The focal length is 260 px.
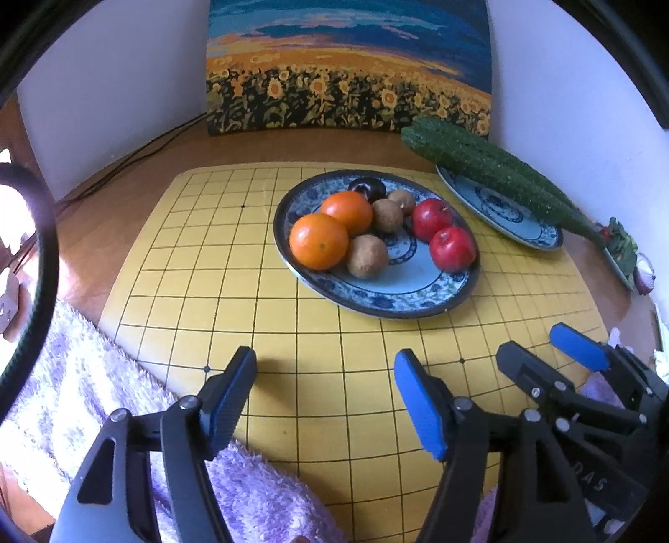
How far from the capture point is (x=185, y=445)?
0.054m

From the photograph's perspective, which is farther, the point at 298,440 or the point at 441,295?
the point at 441,295

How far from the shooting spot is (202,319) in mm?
136

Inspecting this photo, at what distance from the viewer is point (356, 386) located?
0.120 meters

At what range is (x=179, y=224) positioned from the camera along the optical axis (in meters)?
0.183

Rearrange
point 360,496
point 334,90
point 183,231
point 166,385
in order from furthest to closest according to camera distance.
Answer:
point 334,90, point 183,231, point 166,385, point 360,496

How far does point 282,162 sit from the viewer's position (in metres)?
0.247

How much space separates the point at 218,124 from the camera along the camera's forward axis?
0.299m

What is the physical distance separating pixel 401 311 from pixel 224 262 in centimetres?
11.6

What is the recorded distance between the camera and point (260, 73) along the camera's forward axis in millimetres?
265

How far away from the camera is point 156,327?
5.10 inches

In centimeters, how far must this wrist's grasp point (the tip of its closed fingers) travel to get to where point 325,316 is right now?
2.1

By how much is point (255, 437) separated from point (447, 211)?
18.2cm

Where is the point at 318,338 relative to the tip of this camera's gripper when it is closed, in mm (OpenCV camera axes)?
(-2, -6, 5)

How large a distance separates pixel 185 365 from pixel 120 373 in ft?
0.133

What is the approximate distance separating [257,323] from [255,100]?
33.0cm

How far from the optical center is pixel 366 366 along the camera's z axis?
12.7cm

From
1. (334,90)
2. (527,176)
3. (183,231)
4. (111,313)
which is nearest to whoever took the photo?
(111,313)

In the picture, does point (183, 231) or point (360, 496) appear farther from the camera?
point (183, 231)

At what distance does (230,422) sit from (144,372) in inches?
2.57

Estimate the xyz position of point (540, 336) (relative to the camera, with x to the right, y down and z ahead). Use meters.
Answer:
(0.165, 0.039, 0.140)

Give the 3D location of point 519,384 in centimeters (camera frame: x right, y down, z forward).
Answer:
(9.7, 5.0, 9.3)

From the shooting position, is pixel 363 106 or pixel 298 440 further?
pixel 363 106

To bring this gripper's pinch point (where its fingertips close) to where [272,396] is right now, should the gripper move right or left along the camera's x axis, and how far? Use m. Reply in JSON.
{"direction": "left", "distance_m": 0.025}

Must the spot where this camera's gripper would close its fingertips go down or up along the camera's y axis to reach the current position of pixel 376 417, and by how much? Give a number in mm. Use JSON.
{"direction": "down", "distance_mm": 30}

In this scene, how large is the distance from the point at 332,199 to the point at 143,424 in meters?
0.156

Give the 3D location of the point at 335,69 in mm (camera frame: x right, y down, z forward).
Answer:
(18, -316, 277)
